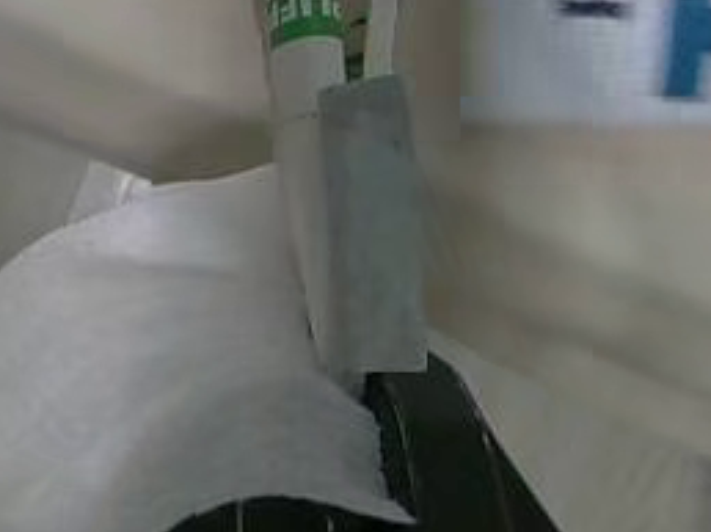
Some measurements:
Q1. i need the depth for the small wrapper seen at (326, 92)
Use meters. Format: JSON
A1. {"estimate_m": 0.087}

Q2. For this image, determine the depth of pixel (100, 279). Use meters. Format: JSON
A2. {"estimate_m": 0.100}

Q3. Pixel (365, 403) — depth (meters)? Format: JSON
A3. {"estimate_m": 0.084}

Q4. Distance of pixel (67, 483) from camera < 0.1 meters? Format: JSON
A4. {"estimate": true}

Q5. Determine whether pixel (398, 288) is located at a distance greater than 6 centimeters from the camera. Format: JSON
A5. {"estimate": true}

